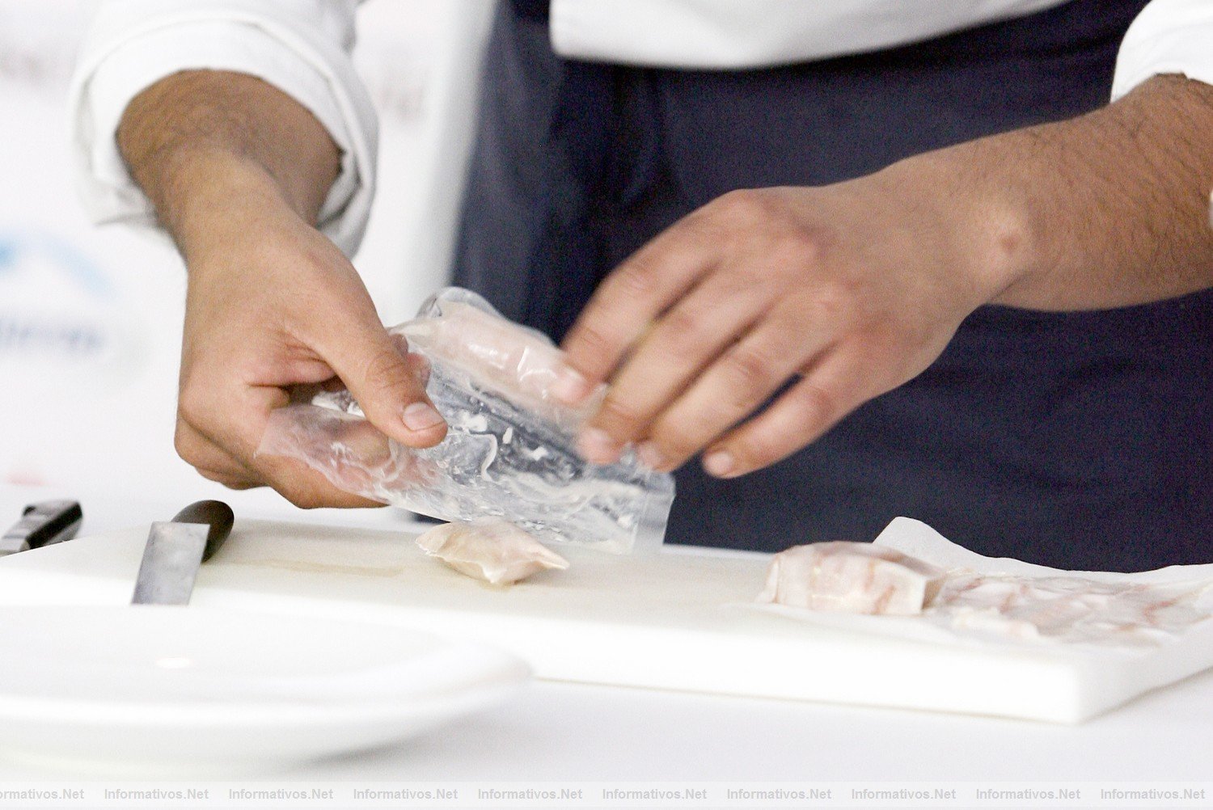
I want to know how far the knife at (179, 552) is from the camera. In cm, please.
About 83.0 cm from the camera.
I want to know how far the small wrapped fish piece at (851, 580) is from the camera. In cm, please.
About 79.8 cm from the camera.
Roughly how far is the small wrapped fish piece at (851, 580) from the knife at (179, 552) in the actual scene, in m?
Straight line: 0.279 m.
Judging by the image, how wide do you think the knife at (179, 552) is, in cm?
About 2.4 cm.
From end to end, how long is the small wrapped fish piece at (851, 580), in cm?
7.0 cm end to end.
